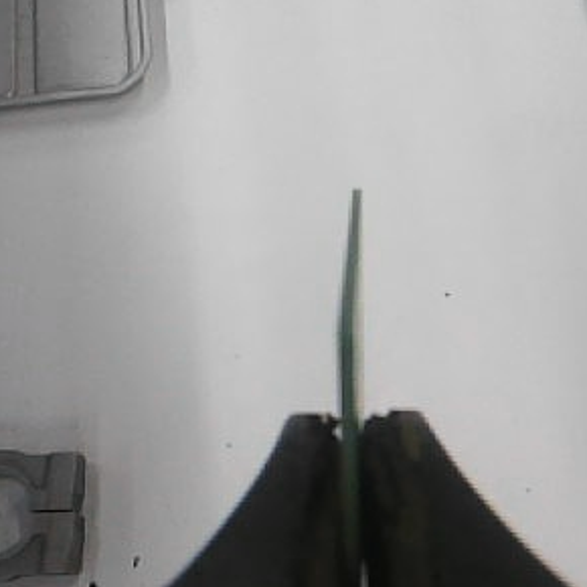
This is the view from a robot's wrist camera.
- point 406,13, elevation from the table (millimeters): 0
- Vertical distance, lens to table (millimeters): 329
